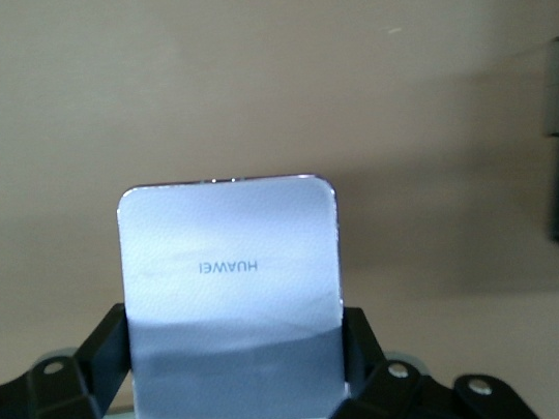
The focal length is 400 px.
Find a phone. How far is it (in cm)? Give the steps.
Location: (230, 262)
Edges: (126, 308), (340, 295)
Size in the image = sqrt((340 - 126)^2 + (308 - 295)^2) = 214 px
Actual size: about 7.5 cm
Distance = focal length * actual size / size in the image = 400 * 7.5 / 214 = 14.0 cm
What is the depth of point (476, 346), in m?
0.41
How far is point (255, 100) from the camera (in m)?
0.36
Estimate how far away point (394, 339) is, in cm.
40.5
